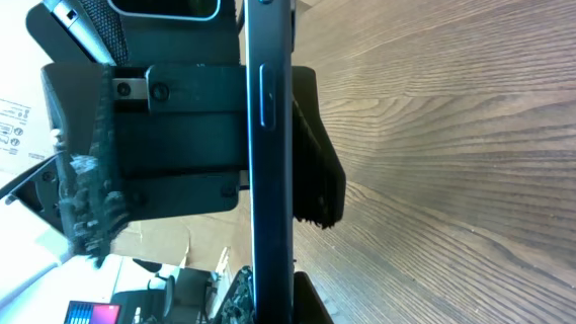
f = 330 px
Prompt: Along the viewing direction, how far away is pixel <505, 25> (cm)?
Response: 31 cm.

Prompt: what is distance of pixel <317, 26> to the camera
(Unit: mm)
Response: 736 mm.

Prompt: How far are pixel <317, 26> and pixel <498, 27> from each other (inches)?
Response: 19 in.

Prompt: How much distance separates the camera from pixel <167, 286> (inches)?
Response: 112 in.

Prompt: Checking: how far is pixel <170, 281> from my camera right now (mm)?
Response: 2838 mm.

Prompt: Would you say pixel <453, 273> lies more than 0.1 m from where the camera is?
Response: Yes.

